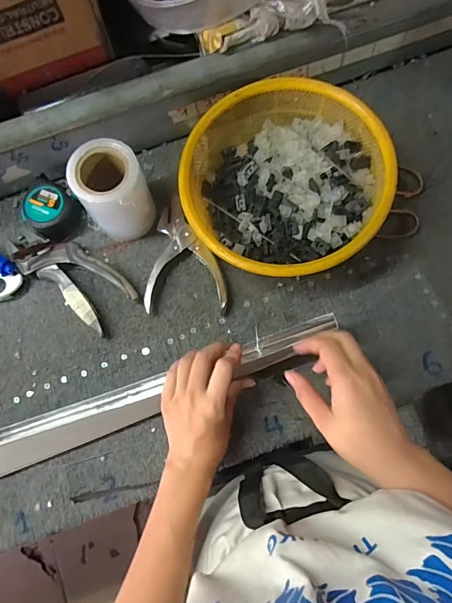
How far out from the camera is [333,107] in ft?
1.592

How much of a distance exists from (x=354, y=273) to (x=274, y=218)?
0.124 meters

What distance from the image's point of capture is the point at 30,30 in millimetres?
436

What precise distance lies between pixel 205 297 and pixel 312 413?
20.0 cm

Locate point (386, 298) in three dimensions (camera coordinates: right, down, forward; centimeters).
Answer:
(19.6, -0.4, 49.0)

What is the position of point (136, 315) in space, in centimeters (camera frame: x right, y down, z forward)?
(-11.1, 1.8, 49.0)

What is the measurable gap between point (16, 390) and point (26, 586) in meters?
1.127

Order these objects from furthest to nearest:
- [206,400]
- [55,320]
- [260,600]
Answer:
1. [55,320]
2. [206,400]
3. [260,600]

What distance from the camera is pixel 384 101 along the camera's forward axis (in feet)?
1.842

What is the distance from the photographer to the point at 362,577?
24.6 centimetres

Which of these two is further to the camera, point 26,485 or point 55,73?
point 55,73

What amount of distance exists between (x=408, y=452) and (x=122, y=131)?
461mm

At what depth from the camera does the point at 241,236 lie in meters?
0.471

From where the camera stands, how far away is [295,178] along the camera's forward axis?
478mm

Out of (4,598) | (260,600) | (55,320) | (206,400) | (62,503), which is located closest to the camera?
(260,600)

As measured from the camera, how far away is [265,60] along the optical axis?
1.555 feet

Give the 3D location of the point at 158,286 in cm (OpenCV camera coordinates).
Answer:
(-8.4, -1.9, 49.4)

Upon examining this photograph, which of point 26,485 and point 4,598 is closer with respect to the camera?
point 26,485

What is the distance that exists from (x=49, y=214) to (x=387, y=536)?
46.5 centimetres

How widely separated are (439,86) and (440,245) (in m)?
0.231

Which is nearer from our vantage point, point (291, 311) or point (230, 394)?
point (230, 394)

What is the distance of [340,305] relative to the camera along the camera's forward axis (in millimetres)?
489

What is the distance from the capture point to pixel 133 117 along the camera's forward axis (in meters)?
0.480
